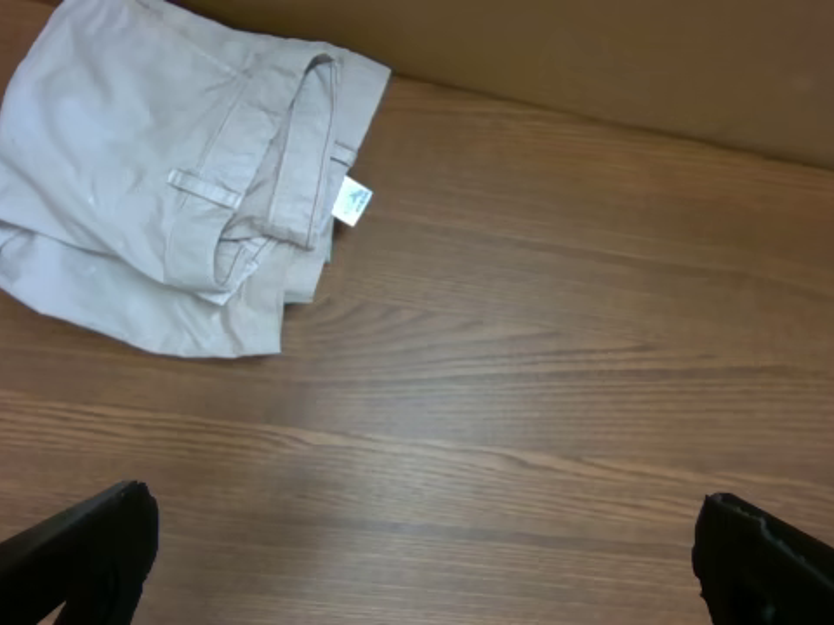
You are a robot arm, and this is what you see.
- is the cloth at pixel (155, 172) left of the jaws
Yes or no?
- Yes
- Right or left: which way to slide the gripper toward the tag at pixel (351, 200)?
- Hmm, left.
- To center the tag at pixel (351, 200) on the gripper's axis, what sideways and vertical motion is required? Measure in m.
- Move the gripper 0.069 m left and 0.056 m down.
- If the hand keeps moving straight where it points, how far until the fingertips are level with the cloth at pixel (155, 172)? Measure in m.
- 0.355 m ahead.
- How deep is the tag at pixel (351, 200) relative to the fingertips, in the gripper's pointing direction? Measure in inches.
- Still 16.4 in.
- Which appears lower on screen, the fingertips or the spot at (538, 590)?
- The spot at (538, 590) is lower in the image.
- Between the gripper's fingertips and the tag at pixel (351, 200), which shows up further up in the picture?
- The tag at pixel (351, 200) is further up in the picture.
